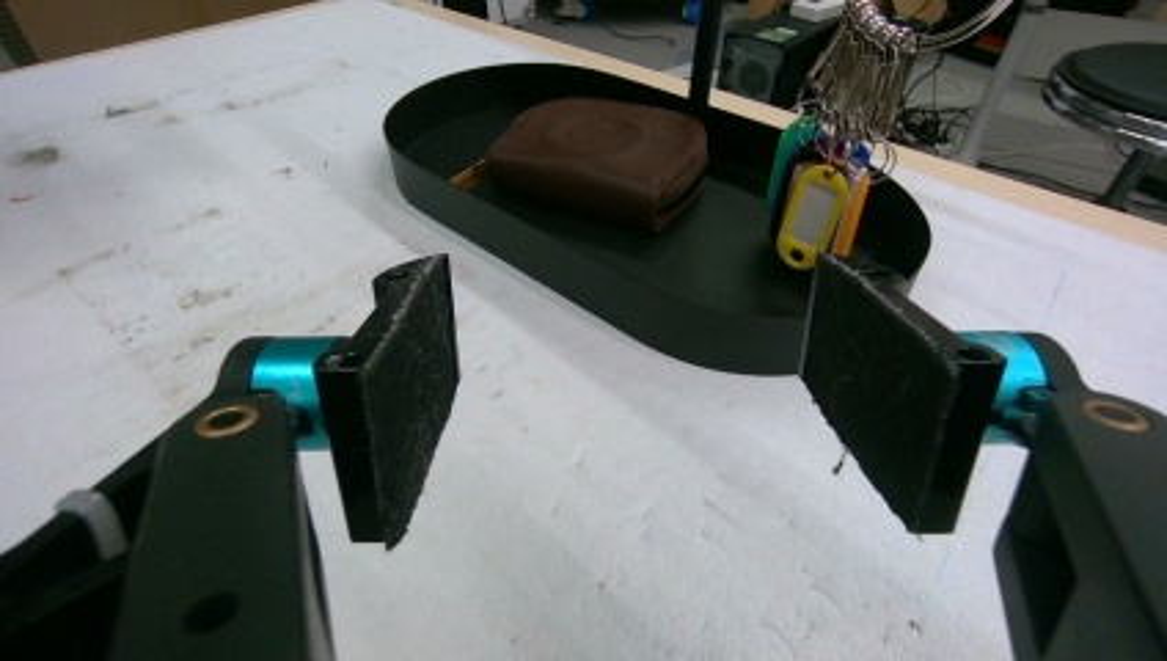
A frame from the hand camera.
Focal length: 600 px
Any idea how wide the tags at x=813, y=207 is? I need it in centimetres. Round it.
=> 2 cm.
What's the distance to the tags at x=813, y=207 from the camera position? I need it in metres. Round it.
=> 0.25 m.
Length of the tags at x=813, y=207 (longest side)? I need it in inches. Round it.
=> 2 in.
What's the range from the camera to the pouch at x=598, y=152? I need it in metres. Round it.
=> 0.30 m.
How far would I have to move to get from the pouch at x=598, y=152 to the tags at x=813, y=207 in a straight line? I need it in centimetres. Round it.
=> 11 cm.
